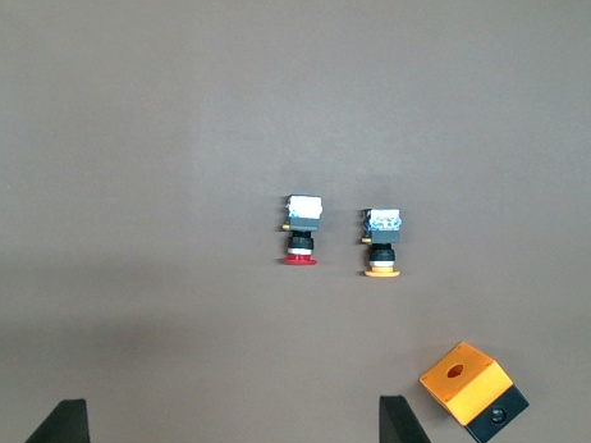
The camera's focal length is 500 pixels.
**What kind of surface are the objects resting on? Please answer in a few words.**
A plain grey, flat surface

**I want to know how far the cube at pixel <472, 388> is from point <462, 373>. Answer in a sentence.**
Measured point to point, the cube at pixel <472, 388> and point <462, 373> are 26mm apart.

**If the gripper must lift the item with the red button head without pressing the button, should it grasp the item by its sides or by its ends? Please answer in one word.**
Sides

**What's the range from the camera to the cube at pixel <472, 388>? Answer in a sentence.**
The cube at pixel <472, 388> sits 532mm from the camera.

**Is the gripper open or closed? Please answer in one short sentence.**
The gripper is open.

